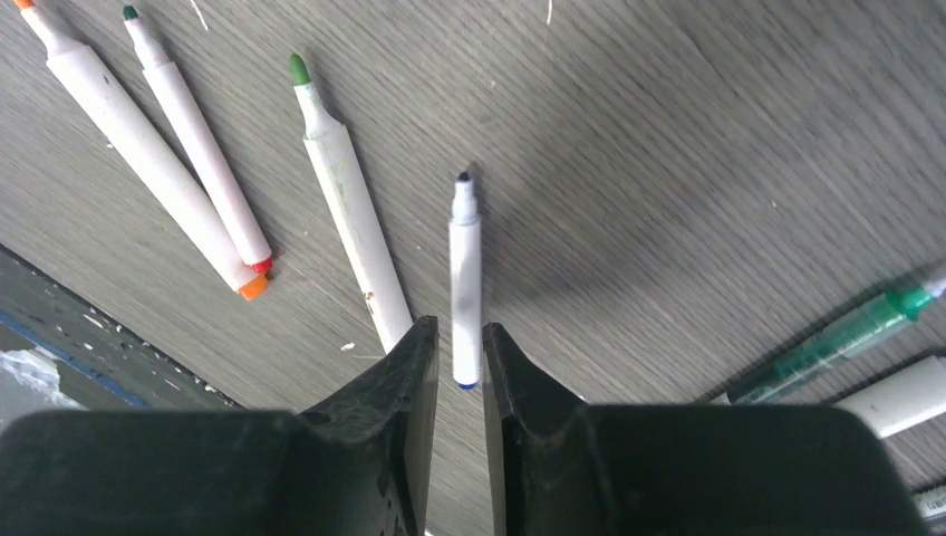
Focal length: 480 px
From the wrist camera view, how far is the small green pen cap at x=297, y=66 from the fingertips? 3 inches
Along the viewing direction, how far away is the green-ended pen at x=888, y=313? 5 inches
Need depth of the white pen at x=464, y=212 from the camera. 5 inches
how far left-right is the green-ended pen at x=888, y=313 relative to the hand 4 inches right
